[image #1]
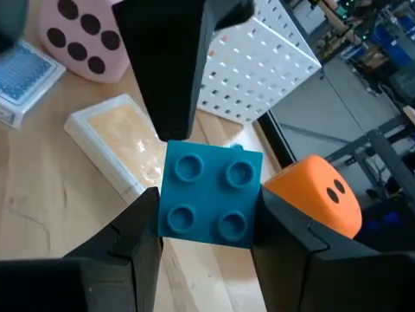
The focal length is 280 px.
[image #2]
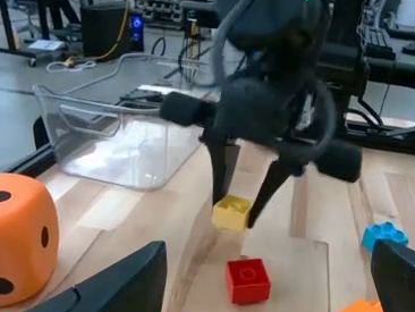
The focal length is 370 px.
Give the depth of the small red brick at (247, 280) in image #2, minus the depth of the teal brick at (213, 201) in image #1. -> 211 mm
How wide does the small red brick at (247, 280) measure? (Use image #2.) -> ~36 mm
